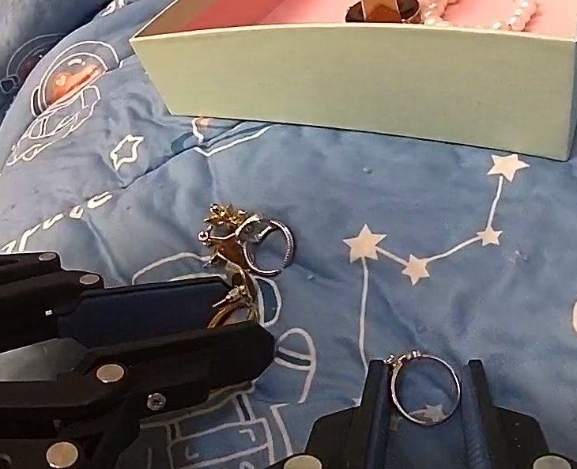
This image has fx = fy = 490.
Q1. Can you measure pixel [408, 280] to pixel [252, 395]? I need it in meters. Roughly is fine. Just the number.
A1. 0.06

Q2. Estimate how far from the lens pixel [449, 387] is. I need it in meters. Roughly is fine. Just the number.
A2. 0.12

Q3. Compute the depth of pixel [408, 280] in camera coordinates. I need it in meters. Roughly is fine. Just the number.
A3. 0.14

Q4. How far into the scene is pixel [499, 265], counting from the camera? I need it in meters. Roughly is fine. Just the number.
A4. 0.13

Q5. Has pixel [252, 395] got more than 0.1m of space between it and the camera? True or false?
A5. True.

Q6. Does the gap between the lens and pixel [389, 158] exceed 0.08m? True or false?
A6. True.

Q7. Guess how far pixel [39, 47] is from the lens. I need it in meters. Roughly is fine. Just the number.
A7. 0.35

Q8. What is the depth value of pixel [263, 179]? I need it in meters. Roughly is fine. Just the number.
A8. 0.19

